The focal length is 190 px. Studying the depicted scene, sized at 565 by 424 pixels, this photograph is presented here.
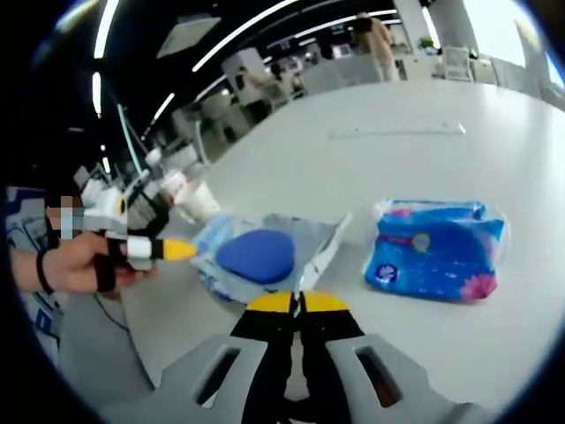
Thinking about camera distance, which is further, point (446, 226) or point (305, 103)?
point (305, 103)

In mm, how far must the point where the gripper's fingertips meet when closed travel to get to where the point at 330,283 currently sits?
46

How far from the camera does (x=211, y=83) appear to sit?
324.3 centimetres

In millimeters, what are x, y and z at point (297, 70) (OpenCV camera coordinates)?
(145, -2468, 2721)

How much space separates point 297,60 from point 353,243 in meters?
3.57

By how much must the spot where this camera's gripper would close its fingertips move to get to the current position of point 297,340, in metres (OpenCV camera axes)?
(-0.005, 0.061, 0.006)

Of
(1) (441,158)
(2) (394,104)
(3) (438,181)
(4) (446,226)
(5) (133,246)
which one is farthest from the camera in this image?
(2) (394,104)

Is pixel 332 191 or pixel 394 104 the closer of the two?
pixel 332 191

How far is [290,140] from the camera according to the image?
0.47 metres

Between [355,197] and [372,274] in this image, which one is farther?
[355,197]

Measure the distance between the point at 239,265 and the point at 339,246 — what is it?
4.26 inches

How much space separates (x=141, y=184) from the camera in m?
0.42

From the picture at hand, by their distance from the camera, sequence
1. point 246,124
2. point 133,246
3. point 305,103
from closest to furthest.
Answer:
1. point 133,246
2. point 305,103
3. point 246,124

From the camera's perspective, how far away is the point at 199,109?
3.58m

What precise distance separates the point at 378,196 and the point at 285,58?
360.2cm

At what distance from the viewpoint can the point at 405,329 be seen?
0.10 metres

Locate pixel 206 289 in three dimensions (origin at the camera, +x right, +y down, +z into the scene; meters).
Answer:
(-0.112, 0.110, 0.216)

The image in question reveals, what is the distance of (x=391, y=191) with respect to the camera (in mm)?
208

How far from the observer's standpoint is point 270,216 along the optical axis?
24.1 cm

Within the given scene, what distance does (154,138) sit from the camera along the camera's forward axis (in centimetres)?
372.5

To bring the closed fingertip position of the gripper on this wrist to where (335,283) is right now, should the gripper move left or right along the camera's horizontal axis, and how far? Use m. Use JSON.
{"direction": "right", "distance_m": 0.031}

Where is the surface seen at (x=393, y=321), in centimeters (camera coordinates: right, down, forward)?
(8.2, 9.0, 11.1)

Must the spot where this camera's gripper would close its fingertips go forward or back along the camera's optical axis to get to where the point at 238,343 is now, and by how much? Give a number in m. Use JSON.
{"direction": "back", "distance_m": 0.075}

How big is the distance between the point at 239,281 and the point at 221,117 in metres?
4.36

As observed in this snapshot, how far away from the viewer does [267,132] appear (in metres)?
0.64

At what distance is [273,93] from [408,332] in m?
3.11

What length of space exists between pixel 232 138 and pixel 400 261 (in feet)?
14.40
